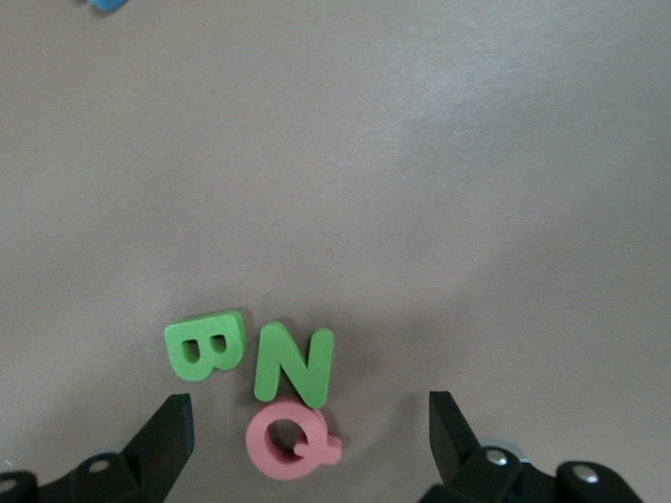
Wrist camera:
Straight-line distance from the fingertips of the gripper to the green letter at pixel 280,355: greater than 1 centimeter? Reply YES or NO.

YES

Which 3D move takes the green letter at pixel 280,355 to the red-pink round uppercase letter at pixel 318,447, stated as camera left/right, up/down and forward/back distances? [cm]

right 1.5, down 3.8, forward 0.1

